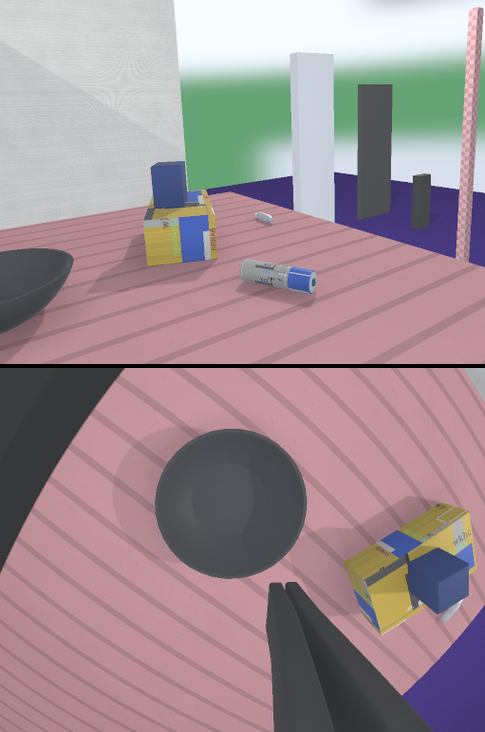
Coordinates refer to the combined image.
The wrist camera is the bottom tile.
Would the hand remain short of the box at pixel (391, 556) following a 30 cm forward move along its axis? Write 1 for yes and 0 for no.
Answer: 0
Along the approach axis only, how far from the fingertips to the plug at pixel (451, 611), in centimetres? Digits only.
Answer: 18.8
how far forward along the gripper's pointing direction is the bowl at pixel (231, 503) relative to the finger tips
I need it in centimetres. Digits only.
Answer: 19.2
How far must the fingertips go to be at the block at pixel (438, 579), in centimetres? Digits only.
Answer: 20.4
Is the box at pixel (391, 556) positioned to the left or right of the gripper in this frame?
Answer: right
